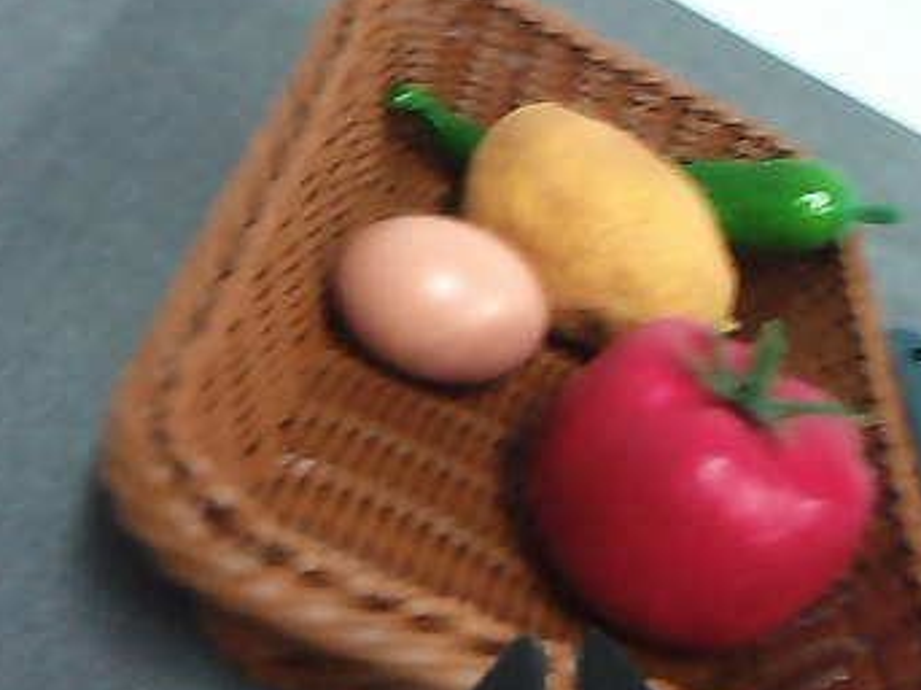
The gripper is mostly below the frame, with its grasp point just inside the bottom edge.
The pale egg seen at (442, 295) is to the right of the end effector, true?
Answer: no
Am I to the right of the tomato seen at (704, 489), meaning I should slide left?
Answer: no
What is the depth gap between the gripper fingertips and the pale egg seen at (442, 295), along the approach direction only? In cm, please. Reply in plain English.
Answer: Approx. 20.0 cm.
What is the current distance between the fingertips and the basket seen at (249, 459)? In cm, please. Reply in plain English.
Answer: That's about 17.6 cm.
Left or right: which way must the jaws travel to line up with the green pepper seen at (771, 200)? Reply in plain English.
Answer: Looks like right.
Estimate the distance between the fingertips and the orange-yellow fruit seen at (599, 216). In cm, please. Reply in plain English.
Answer: 24.1 cm away.
